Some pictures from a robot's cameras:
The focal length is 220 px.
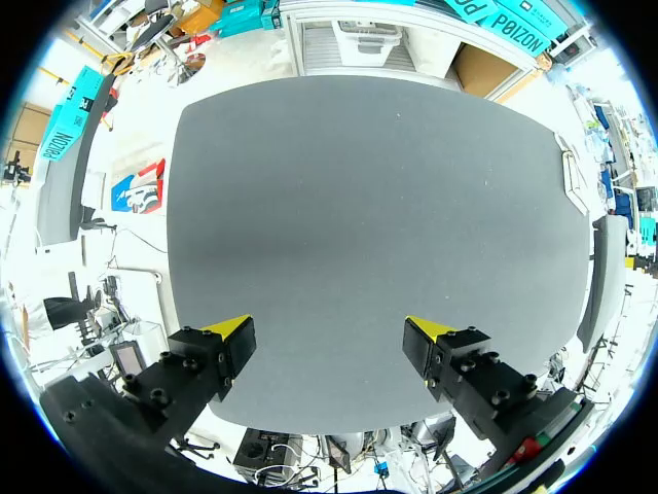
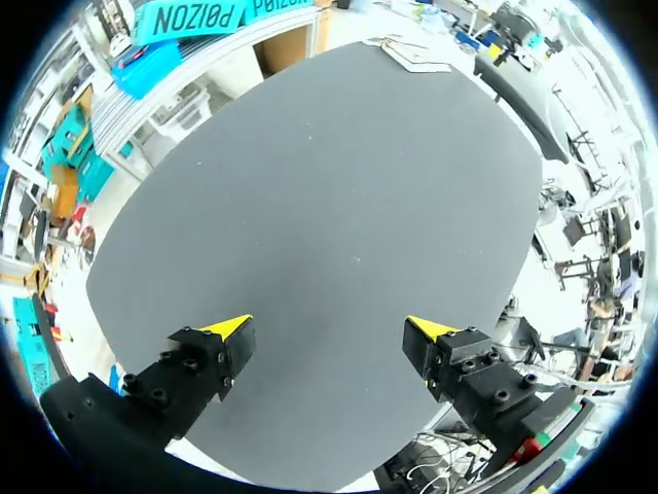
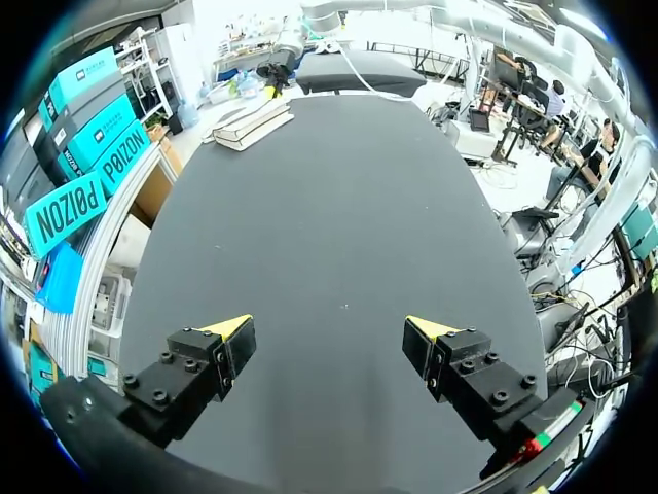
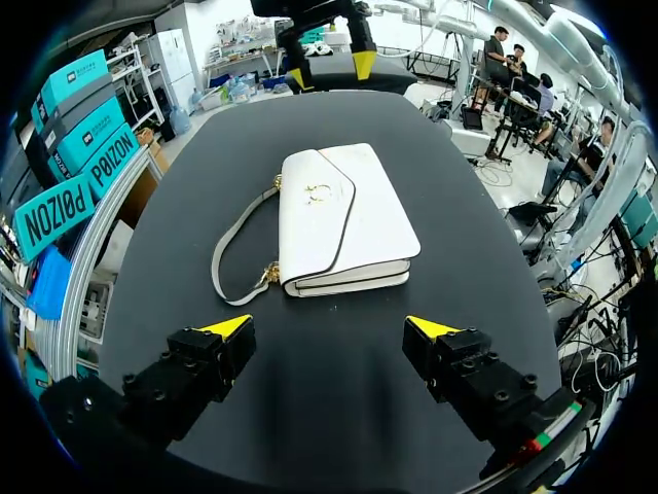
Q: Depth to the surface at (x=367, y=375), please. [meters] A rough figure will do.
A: 0.18 m
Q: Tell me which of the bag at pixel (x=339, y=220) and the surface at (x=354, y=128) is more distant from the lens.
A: the surface at (x=354, y=128)
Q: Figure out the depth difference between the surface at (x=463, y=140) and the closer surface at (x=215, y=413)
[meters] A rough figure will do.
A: 1.19 m
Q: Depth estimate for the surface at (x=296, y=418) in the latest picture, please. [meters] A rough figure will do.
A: 0.16 m
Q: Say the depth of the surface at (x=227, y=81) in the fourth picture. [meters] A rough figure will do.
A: 2.80 m
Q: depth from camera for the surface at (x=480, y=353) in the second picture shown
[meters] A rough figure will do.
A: 0.06 m
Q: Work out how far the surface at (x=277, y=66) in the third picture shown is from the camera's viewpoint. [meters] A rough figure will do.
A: 0.46 m
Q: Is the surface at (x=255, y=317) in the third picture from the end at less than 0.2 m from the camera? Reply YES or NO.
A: NO
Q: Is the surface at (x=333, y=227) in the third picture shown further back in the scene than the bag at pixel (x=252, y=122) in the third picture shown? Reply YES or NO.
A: NO
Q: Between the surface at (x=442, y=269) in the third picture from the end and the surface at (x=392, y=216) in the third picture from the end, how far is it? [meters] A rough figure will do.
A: 0.12 m
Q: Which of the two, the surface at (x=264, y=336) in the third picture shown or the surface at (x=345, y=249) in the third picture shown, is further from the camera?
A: the surface at (x=345, y=249) in the third picture shown
